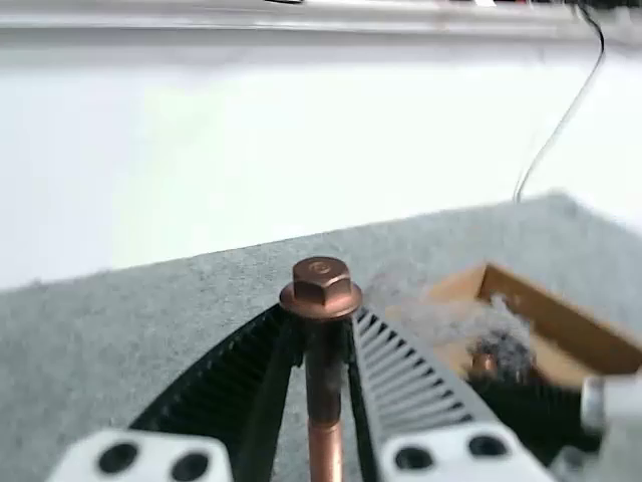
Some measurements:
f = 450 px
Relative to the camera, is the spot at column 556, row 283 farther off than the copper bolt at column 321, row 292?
yes

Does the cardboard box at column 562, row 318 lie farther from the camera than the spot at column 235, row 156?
no

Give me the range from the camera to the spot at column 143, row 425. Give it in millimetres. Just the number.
81

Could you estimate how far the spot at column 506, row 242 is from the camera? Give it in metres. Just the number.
0.602

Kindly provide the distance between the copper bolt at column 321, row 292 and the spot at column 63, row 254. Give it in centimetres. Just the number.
42.6

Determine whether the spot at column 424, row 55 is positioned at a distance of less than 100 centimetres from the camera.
yes

